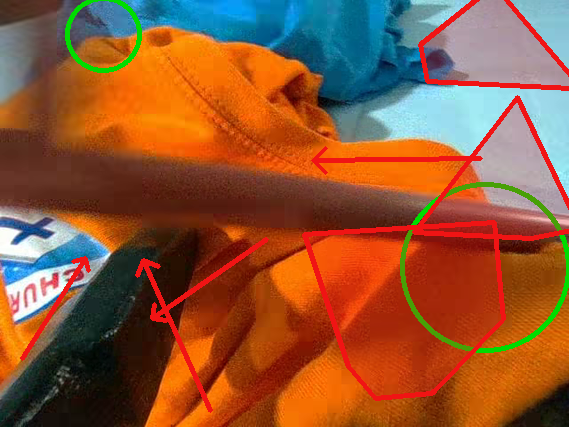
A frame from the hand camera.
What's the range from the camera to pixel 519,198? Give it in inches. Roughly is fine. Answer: around 7 in
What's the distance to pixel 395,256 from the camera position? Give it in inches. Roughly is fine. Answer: around 3 in
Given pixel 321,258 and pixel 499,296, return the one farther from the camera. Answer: pixel 321,258
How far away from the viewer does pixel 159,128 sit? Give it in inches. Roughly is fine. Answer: around 4 in
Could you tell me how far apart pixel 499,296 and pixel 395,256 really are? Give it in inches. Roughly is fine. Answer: around 1 in
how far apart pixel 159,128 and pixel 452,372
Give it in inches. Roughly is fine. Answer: around 4 in
